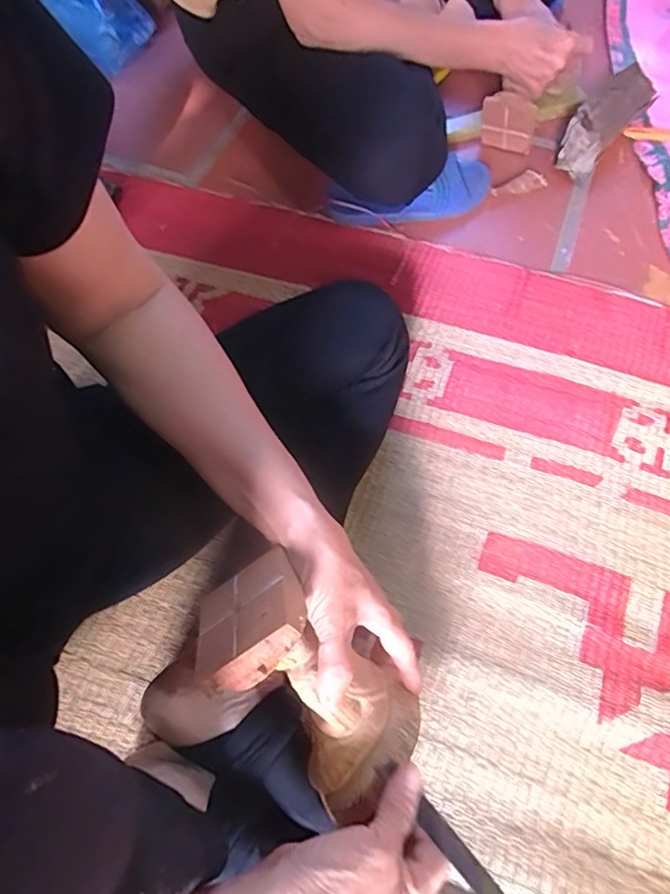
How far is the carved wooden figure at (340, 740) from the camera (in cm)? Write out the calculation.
Endpoints: (209, 593), (386, 781)
Physical span ≈ 17.1 cm
Span in pixels = √((386 − 209)² + (781 − 593)²) = 258 px
Focal length ≈ 540 px
Depth = focal length × physical span ÷ span in pixels = 540 × 17.1 ÷ 258 = 35.8 cm
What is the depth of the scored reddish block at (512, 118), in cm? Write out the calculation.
Endpoints: (509, 91), (509, 152)
Physical span ≈ 8.6 cm
Span in pixels = 152 − 91 = 61 px
Depth = focal length × physical span ÷ span in pixels = 540 × 8.6 ÷ 61 = 76.1 cm
